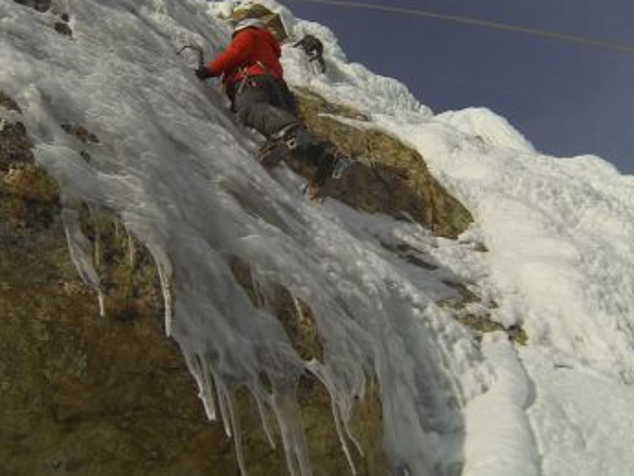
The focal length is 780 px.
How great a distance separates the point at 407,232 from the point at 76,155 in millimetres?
3574

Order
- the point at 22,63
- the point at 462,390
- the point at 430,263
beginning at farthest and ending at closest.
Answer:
the point at 430,263
the point at 462,390
the point at 22,63

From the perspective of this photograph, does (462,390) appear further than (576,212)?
No

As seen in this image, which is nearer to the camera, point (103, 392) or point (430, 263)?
point (103, 392)

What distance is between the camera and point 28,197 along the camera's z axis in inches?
136

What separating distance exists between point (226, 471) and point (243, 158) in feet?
7.58

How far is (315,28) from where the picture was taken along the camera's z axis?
1370 cm

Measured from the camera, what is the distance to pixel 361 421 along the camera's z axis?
13.6 ft

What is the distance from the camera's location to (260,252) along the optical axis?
13.8 ft

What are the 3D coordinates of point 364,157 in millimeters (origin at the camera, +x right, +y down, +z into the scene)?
(472, -806, 7755)

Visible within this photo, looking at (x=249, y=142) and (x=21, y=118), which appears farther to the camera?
(x=249, y=142)

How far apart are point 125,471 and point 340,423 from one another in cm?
108

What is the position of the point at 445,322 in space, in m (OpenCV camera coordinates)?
(0.86, 0.56, 5.30)

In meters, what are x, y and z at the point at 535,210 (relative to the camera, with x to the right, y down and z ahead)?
(2.07, -0.27, 7.44)

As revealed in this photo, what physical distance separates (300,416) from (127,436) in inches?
33.0

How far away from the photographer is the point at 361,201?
271 inches

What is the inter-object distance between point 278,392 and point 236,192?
142 cm

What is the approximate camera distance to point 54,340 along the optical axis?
3333 mm

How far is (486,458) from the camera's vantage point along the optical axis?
4265mm

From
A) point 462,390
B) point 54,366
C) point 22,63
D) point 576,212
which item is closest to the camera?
point 54,366

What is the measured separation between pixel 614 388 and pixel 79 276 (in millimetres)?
3586

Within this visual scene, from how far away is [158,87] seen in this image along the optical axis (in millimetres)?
5548

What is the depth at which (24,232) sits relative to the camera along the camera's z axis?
338cm
